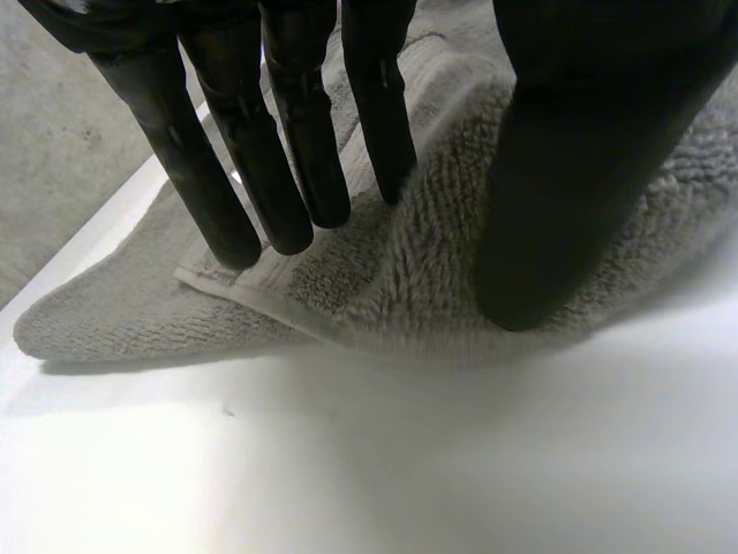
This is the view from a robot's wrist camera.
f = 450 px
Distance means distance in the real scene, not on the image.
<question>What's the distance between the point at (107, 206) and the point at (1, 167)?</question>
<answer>11.9 centimeters.</answer>
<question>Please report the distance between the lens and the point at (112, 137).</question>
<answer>66.2 centimeters.</answer>
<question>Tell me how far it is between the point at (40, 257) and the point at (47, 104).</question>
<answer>20.8 centimeters.</answer>
